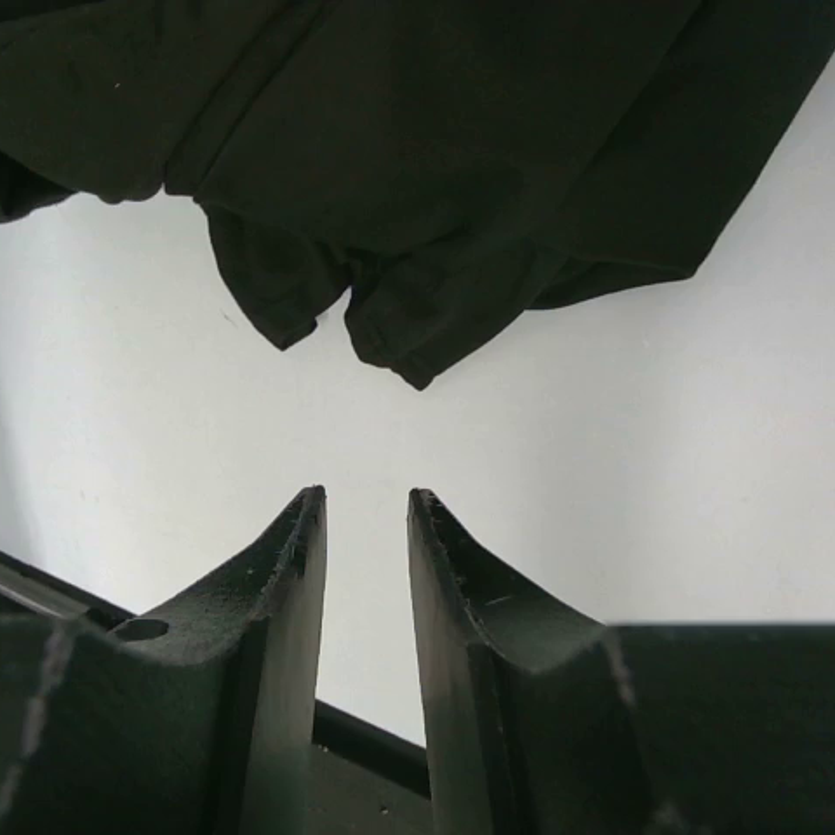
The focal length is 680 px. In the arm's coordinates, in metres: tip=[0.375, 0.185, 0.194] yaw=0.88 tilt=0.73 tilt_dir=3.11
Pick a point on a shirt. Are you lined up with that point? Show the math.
Shirt: pixel (381, 140)
Going straight down, the gripper lands at: (566, 340)
Gap right in the image: about -0.053 m
Gap up in the image: about 0.080 m
Image right, in the arm's axes = (cos(yaw), sin(yaw)) = (cos(0.88), sin(0.88)) = (0.637, 0.771)
Image up, in the arm's axes = (-sin(yaw), cos(yaw)) = (-0.771, 0.637)
Move = gap right * image right + gap up * image up = -0.053 * (0.637, 0.771) + 0.080 * (-0.771, 0.637) = (-0.095, 0.010) m
Target = tip + move = (0.375, 0.185) + (-0.095, 0.010) = (0.280, 0.195) m
Length of the move = sqrt((-0.095)^2 + 0.010^2) = 0.096 m
Lined up (within 0.02 m)? 0.096 >= 0.02, so no
